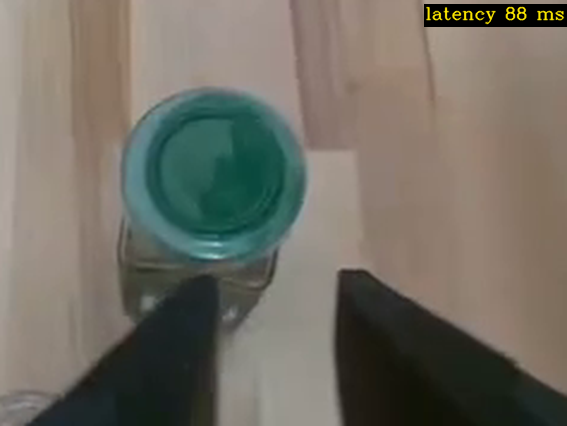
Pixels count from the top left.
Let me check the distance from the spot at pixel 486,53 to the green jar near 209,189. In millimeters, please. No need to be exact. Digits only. 198
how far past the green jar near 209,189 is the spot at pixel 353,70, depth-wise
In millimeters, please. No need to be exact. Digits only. 142
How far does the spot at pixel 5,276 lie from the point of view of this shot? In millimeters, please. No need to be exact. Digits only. 277
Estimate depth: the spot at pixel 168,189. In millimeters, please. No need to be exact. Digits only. 185
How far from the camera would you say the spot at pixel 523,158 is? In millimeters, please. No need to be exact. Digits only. 330
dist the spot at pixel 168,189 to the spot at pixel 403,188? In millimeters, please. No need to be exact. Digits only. 151
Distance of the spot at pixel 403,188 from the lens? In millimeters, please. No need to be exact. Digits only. 316
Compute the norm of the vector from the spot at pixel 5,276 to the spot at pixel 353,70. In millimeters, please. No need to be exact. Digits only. 163
